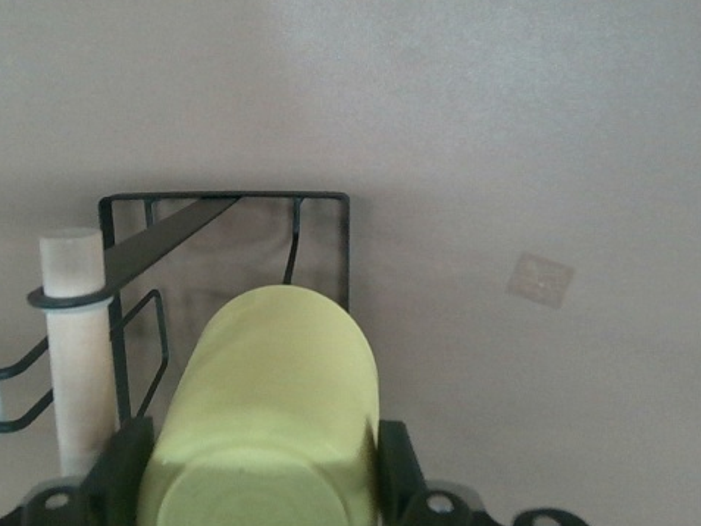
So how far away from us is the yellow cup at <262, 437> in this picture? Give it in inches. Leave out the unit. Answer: 5
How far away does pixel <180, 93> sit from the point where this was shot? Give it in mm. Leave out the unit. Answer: 283
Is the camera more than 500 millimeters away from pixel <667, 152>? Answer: no
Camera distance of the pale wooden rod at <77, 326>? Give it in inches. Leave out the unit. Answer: 5
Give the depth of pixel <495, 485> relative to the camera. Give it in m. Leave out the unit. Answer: 0.34
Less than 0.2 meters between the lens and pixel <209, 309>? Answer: no
